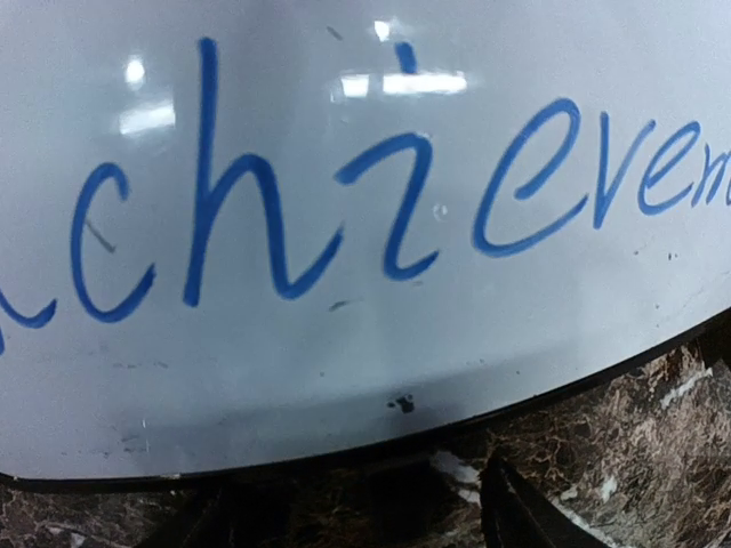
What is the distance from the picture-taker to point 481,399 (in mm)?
80

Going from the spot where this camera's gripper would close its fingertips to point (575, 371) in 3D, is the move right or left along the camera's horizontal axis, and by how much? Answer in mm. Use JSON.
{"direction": "right", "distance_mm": 52}

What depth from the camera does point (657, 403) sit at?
11.4 cm

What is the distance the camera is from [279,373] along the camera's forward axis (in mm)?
64

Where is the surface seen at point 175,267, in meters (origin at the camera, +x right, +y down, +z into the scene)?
(-0.025, -0.001, 0.051)

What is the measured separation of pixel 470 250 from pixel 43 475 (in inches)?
4.31

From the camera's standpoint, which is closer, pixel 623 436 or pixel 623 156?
pixel 623 156

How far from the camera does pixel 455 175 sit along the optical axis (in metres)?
0.054

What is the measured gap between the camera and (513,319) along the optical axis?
70 mm

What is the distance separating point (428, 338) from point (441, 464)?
0.057m

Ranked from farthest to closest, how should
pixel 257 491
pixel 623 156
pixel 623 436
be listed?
pixel 623 436 → pixel 257 491 → pixel 623 156

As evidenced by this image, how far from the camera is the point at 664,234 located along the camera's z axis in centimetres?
7.1

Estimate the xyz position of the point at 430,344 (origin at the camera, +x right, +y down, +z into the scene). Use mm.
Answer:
(13, 12, 68)

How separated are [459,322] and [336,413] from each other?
1.13 inches

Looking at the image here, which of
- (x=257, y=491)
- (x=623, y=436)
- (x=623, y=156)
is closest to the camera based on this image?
(x=623, y=156)

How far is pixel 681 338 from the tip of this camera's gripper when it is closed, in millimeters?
108

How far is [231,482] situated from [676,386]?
163mm

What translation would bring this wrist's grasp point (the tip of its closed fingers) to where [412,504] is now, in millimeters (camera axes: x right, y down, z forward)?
(14, 11, 6)

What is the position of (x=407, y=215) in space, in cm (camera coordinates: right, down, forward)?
(0.7, -0.9, 5.5)

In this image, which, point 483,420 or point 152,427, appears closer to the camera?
point 152,427

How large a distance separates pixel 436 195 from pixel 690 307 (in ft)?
0.321

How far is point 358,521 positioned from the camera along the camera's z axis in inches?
3.77

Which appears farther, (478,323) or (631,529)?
(631,529)

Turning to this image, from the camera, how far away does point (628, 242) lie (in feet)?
0.226

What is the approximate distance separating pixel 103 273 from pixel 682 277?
0.128 meters

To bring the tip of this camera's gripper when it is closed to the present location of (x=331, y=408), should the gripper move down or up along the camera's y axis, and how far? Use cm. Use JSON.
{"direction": "up", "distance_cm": 2.9}

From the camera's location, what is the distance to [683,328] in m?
0.092
